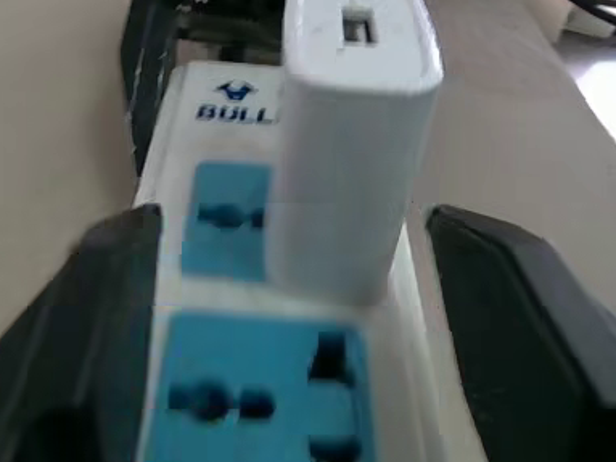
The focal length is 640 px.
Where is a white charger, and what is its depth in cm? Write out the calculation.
Pixel: (351, 129)
Endpoints: (279, 132), (423, 145)
Size in pixels = √((423 - 279)² + (145 - 132)²) = 145 px
Physical size ≈ 2.2 cm
Distance = focal length × physical size / size in pixels = 640 × 2.2 / 145 = 9.7 cm
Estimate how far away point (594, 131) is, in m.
0.231
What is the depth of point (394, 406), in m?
0.103
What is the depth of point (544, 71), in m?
0.261
